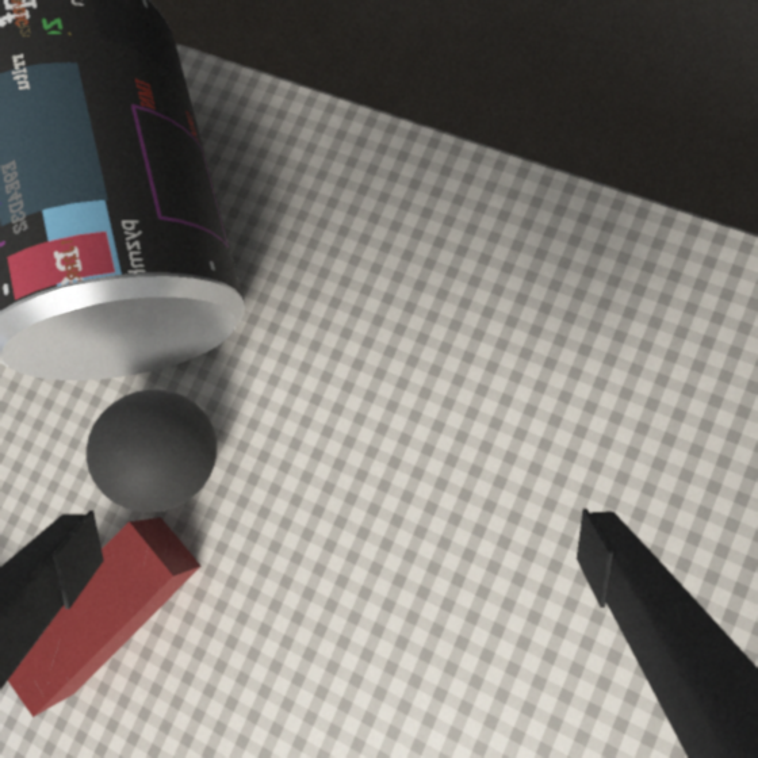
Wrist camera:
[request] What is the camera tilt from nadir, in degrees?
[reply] 12
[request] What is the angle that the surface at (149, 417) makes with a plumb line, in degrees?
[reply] 54
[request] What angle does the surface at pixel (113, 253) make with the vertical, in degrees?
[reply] 60
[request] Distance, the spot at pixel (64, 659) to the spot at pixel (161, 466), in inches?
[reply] 2.9
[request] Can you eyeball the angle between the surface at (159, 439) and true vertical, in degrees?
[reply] 55
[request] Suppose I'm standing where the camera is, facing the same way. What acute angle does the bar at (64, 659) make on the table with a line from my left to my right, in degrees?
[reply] 45
